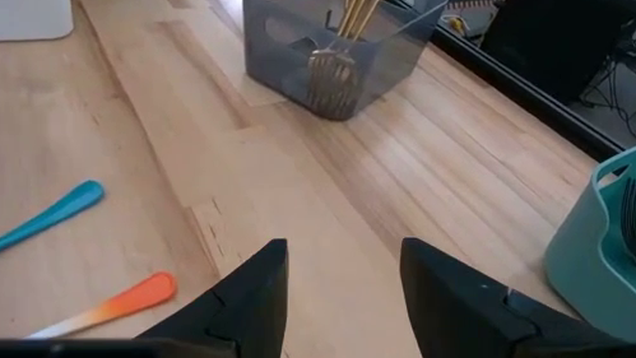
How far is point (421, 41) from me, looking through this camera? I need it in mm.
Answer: Somewhere near 429 mm.
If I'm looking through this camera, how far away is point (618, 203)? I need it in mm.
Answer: About 310 mm.
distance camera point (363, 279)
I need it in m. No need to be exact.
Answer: Roughly 0.26 m.
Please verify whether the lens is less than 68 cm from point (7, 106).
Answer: Yes
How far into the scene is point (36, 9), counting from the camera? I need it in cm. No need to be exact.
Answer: About 36 cm.
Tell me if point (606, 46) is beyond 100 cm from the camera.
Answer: Yes
